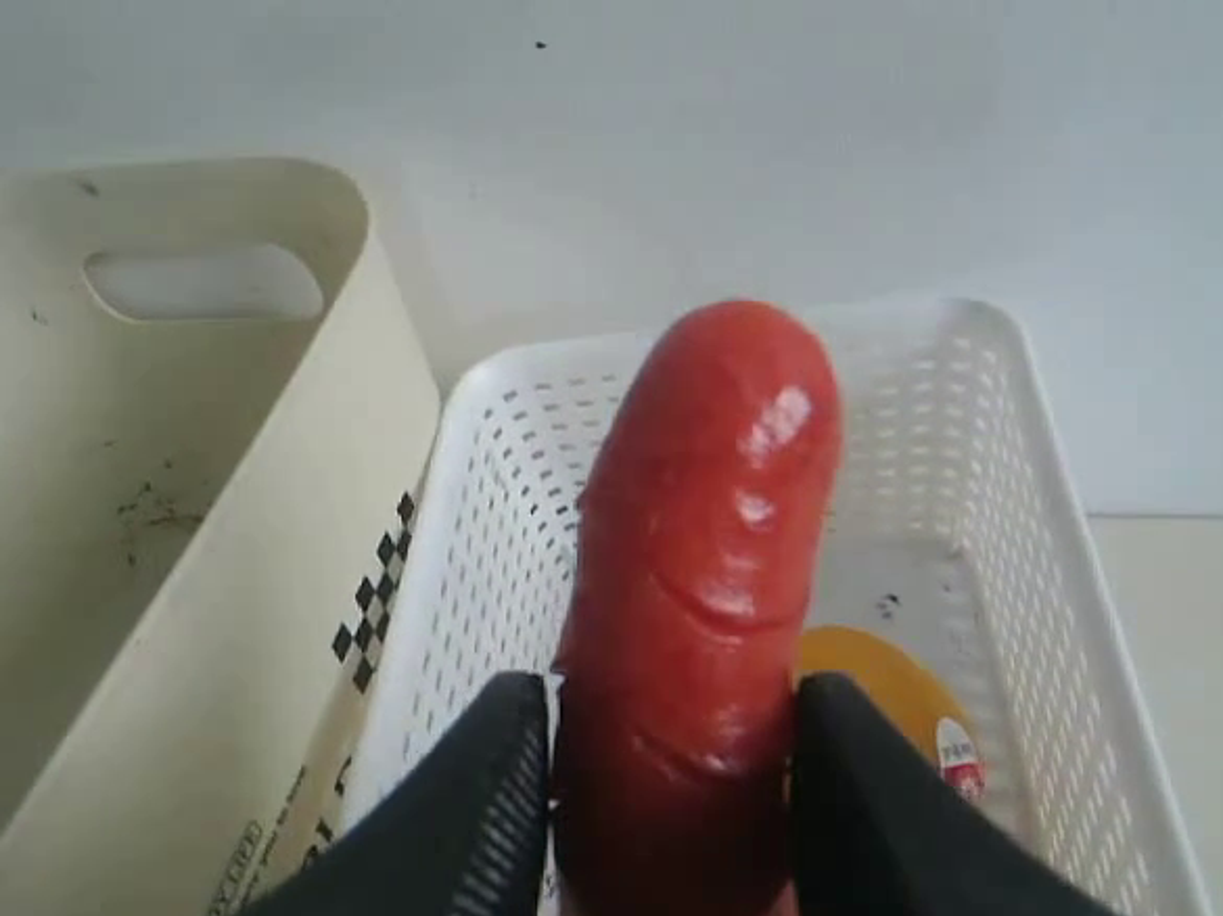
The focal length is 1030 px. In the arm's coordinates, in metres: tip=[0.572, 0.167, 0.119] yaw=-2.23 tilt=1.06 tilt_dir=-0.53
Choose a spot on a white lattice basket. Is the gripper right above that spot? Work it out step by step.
White lattice basket: pixel (1004, 544)
Where the gripper would land: (678, 750)
Offset right in the image ≈ 0.062 m
Offset up in the image ≈ 0.100 m
Image right, in the arm's axes = (cos(yaw), sin(yaw)) = (cos(-2.23), sin(-2.23)) = (-0.612, -0.790)
Image up, in the arm's axes = (-sin(yaw), cos(yaw)) = (0.790, -0.612)
Move = offset right × image right + offset up × image up = 0.062 × (-0.612, -0.790) + 0.100 × (0.790, -0.612) = (0.041, -0.110) m
Target = tip + move = (0.572, 0.167) + (0.041, -0.110) = (0.613, 0.057) m
Distance to move = √(0.041² + (-0.110)²) = 0.117 m
Lined up (within 0.02 m)? 0.117 ≥ 0.02, so no
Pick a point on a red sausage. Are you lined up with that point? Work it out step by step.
Red sausage: pixel (701, 567)
Where the gripper would land: (678, 750)
Offset right in the image ≈ 0.008 m
Offset up in the image ≈ 0.005 m
Image right, in the arm's axes = (cos(yaw), sin(yaw)) = (cos(-2.23), sin(-2.23)) = (-0.612, -0.790)
Image up, in the arm's axes = (-sin(yaw), cos(yaw)) = (0.790, -0.612)
Move = offset right × image right + offset up × image up = 0.008 × (-0.612, -0.790) + 0.005 × (0.790, -0.612) = (-0.001, -0.009) m
Target = tip + move = (0.572, 0.167) + (-0.001, -0.009) = (0.571, 0.158) m
Distance to move = √((-0.001)² + (-0.009)²) = 0.009 m
Lined up (within 0.02 m)? 0.009 < 0.02, so yes
